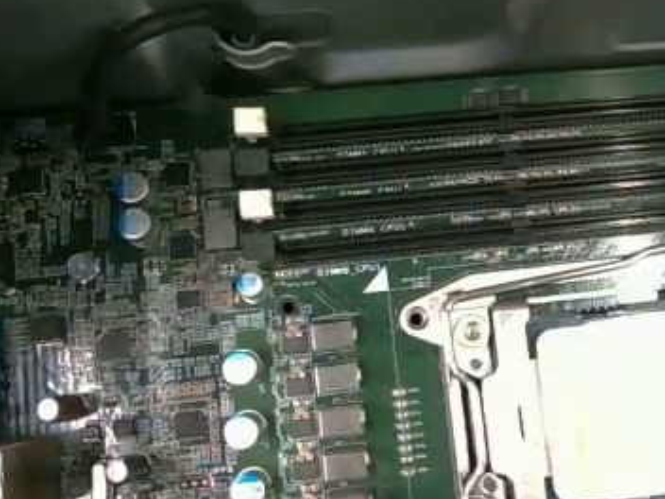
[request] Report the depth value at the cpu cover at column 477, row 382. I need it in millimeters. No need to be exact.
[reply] ~183 mm.
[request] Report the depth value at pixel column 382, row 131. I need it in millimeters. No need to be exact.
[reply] ~195 mm.
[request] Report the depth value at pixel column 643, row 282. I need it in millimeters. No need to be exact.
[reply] ~186 mm.
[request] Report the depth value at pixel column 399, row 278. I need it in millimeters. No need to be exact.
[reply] ~192 mm.
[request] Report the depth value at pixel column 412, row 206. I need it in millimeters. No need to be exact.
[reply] ~194 mm.
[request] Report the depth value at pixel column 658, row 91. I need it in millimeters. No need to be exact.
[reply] ~194 mm.
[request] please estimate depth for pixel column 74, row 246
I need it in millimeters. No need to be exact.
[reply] ~198 mm.
